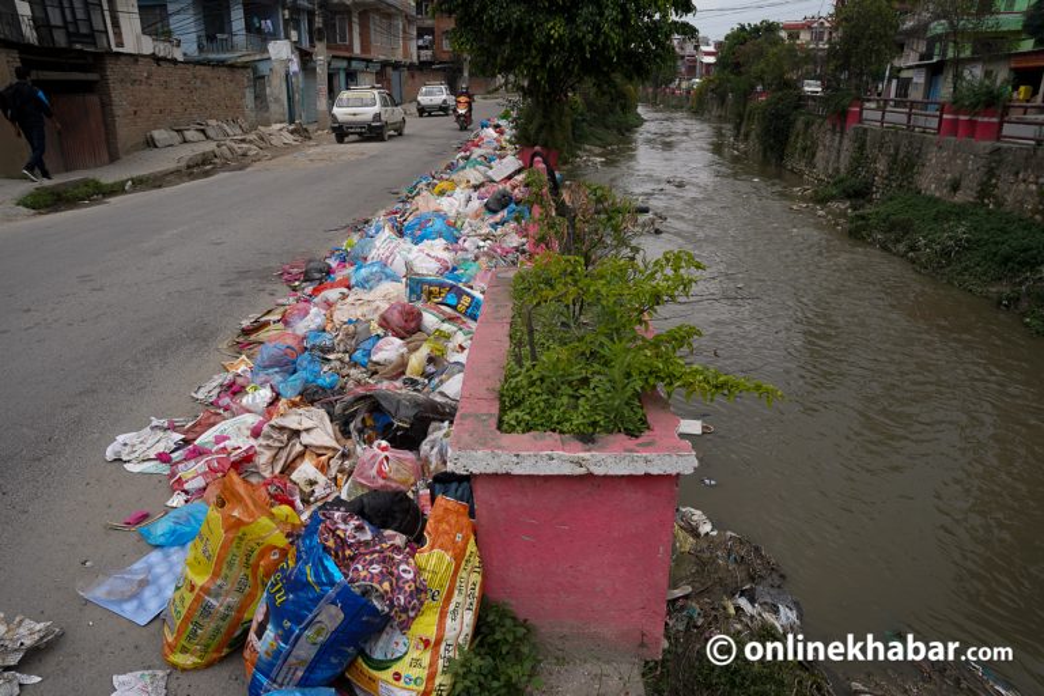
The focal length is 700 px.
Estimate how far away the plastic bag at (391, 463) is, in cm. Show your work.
Endpoints: (351, 473), (422, 472)
Real span ≈ 34.0 cm
Span in pixels = sqrt((422 - 351)^2 + (473 - 472)^2) = 71 px
Distance from the camera = focal length * real span / span in pixels = 700 * 34.0 / 71 = 335.2 cm
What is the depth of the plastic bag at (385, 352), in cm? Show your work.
Endpoints: (371, 350), (406, 350)
Real span ≈ 24.7 cm
Span in pixels = 406 - 371 = 35 px
Distance from the camera = focal length * real span / span in pixels = 700 * 24.7 / 35 = 494.0 cm
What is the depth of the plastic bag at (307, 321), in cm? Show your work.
Endpoints: (283, 319), (326, 319)
Real span ≈ 35.2 cm
Span in pixels = 326 - 283 = 43 px
Distance from the camera = focal length * real span / span in pixels = 700 * 35.2 / 43 = 573.0 cm
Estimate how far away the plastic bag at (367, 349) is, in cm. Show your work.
Endpoints: (376, 335), (361, 366)
Real span ≈ 25.4 cm
Span in pixels = sqrt((376 - 361)^2 + (366 - 335)^2) = 34 px
Distance from the camera = focal length * real span / span in pixels = 700 * 25.4 / 34 = 522.9 cm
